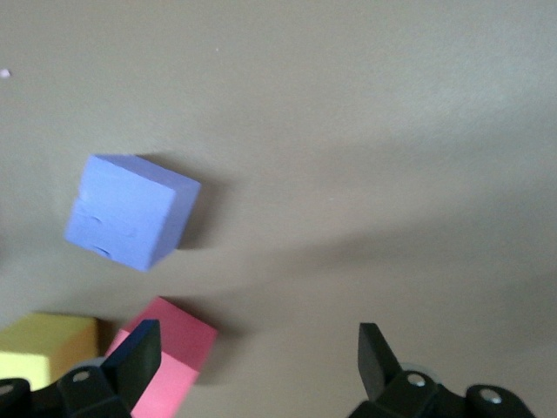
How far does the TCP still need to travel forward to reach the level of the yellow block at (x=43, y=343)? Round it. -> Roughly 0.08 metres
How far does the TCP still need to travel forward to reach the level of the purple block at (x=130, y=212)? Round it. -> Roughly 0.06 metres
Within 0.05 metres, is the end effector aimed at the purple block at (x=130, y=212)? Answer yes or no. -> No
Teleop question: on the wrist feed, do I drive up or down to aim at the yellow block at (x=43, y=343)? -> Down
